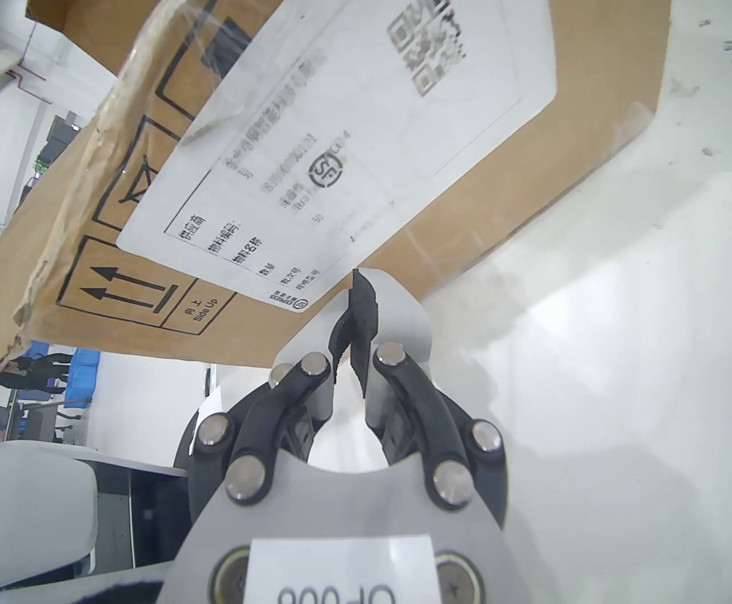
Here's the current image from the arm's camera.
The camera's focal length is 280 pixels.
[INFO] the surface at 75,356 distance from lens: 2.93m
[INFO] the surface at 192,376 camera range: 1.57m
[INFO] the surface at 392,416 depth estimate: 0.08m
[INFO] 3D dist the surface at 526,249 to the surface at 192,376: 1.83m
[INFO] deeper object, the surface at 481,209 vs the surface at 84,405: the surface at 84,405
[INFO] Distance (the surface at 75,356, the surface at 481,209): 4.32m
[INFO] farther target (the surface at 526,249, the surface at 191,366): the surface at 191,366
